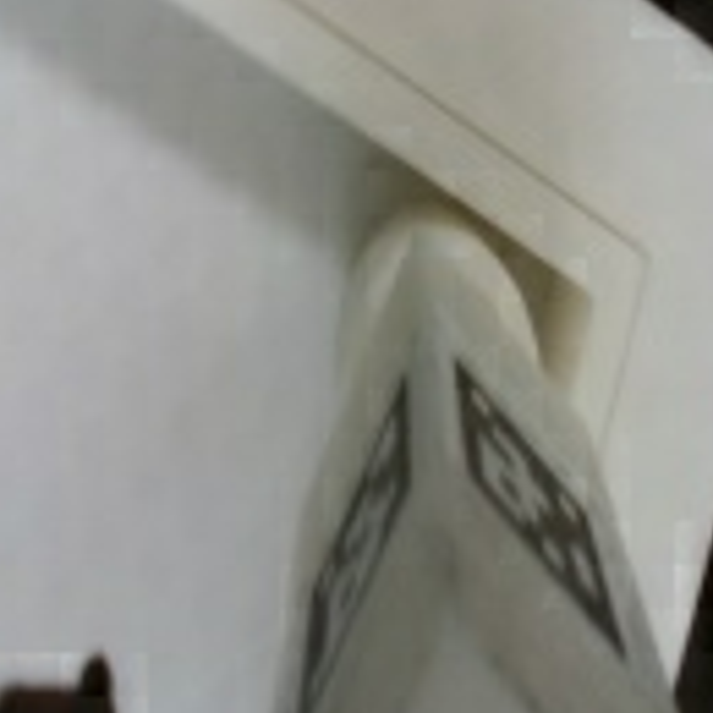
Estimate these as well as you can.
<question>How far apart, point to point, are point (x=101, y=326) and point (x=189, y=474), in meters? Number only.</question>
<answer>0.022</answer>
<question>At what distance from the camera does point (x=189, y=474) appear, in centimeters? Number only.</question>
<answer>16.6</answer>
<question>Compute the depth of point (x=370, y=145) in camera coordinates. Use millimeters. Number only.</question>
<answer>160</answer>
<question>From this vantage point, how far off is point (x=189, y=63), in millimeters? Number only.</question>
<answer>158</answer>
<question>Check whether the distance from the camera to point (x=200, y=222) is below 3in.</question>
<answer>No</answer>
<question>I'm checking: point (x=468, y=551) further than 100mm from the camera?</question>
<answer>No</answer>
